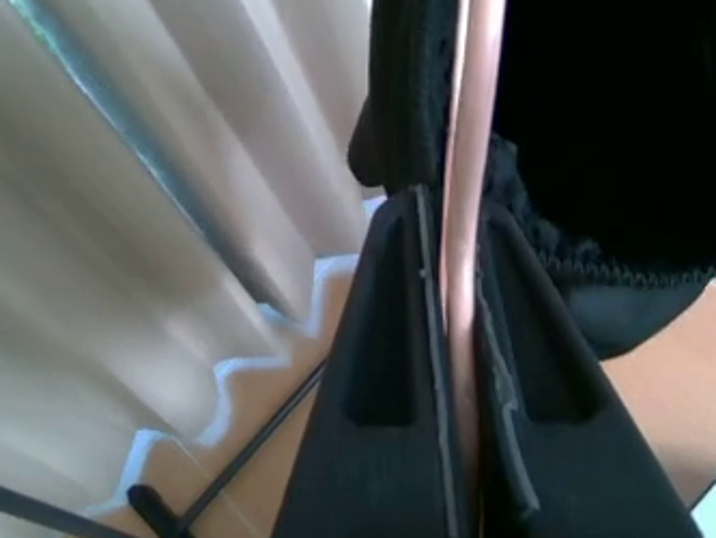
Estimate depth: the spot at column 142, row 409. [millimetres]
1204

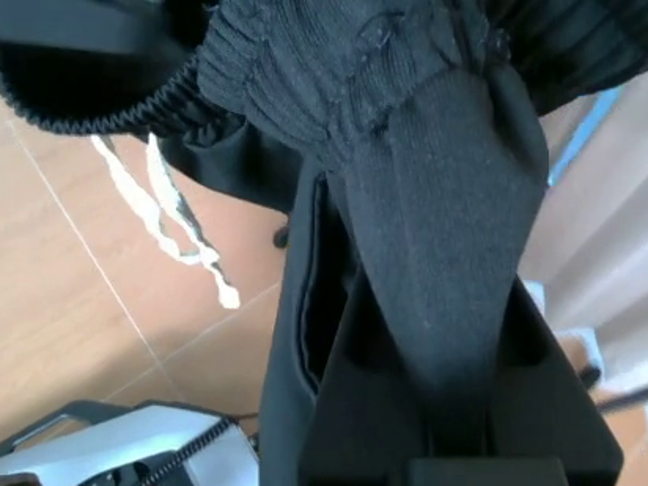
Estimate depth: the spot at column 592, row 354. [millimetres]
1189

